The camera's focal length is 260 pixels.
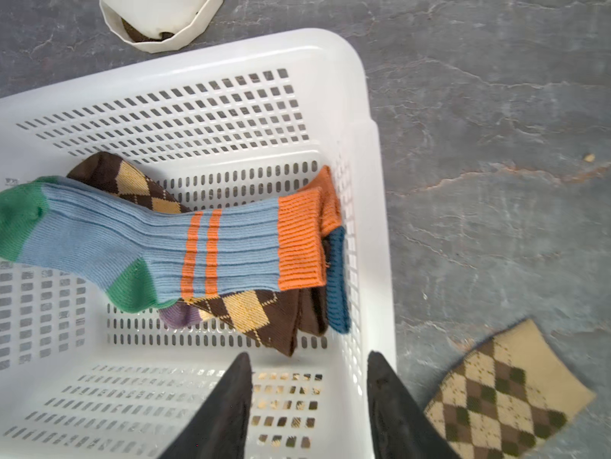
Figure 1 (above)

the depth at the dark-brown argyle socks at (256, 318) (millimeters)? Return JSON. {"answer_mm": 222}
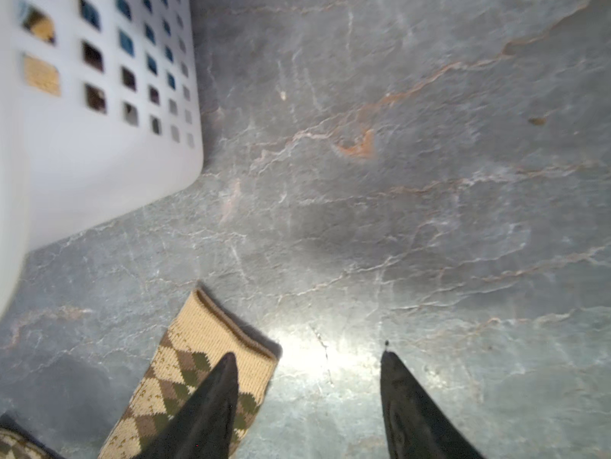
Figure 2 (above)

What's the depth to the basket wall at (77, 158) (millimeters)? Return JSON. {"answer_mm": 70}
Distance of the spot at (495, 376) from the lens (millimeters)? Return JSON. {"answer_mm": 119}
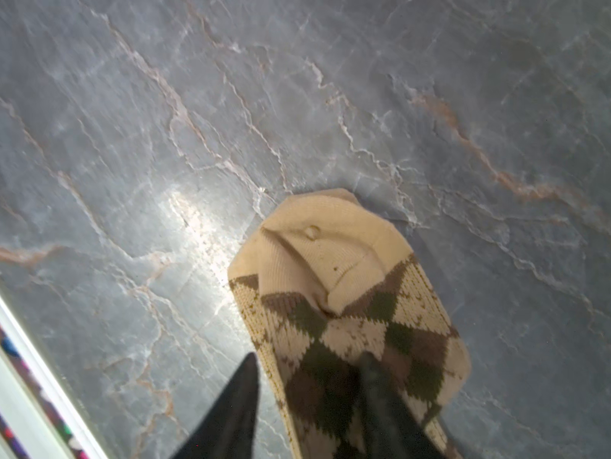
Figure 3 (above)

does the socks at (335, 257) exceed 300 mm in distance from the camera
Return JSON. {"answer": false}
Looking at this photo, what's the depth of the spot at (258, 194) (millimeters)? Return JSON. {"answer_mm": 133}
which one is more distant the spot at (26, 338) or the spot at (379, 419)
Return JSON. {"answer": "spot at (26, 338)"}
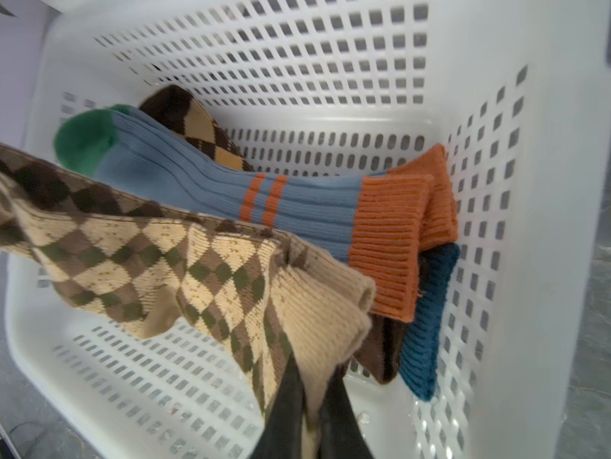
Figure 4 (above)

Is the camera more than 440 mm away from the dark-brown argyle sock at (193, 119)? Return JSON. {"answer": false}
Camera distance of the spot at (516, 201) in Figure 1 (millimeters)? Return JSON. {"answer_mm": 219}
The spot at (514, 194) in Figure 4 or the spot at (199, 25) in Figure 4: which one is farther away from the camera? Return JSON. {"answer": "spot at (199, 25) in Figure 4"}
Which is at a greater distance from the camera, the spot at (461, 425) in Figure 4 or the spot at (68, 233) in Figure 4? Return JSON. {"answer": "spot at (68, 233) in Figure 4"}
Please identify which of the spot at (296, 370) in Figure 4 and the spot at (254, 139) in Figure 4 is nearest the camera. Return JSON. {"answer": "spot at (296, 370) in Figure 4"}
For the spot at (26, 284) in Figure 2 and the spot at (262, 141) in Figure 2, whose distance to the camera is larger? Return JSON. {"answer": "spot at (26, 284) in Figure 2"}
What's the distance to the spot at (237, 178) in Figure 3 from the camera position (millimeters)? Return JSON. {"answer_mm": 132}
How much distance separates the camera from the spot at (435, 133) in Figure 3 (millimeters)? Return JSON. {"answer_mm": 127}
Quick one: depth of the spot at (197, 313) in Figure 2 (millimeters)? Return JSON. {"answer_mm": 162}
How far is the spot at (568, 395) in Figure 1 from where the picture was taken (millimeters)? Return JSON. {"answer_mm": 203}
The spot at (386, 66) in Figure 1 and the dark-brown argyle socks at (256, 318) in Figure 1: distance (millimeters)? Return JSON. {"answer_mm": 250}
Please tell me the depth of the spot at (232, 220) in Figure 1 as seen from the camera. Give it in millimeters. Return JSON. {"answer_mm": 211}
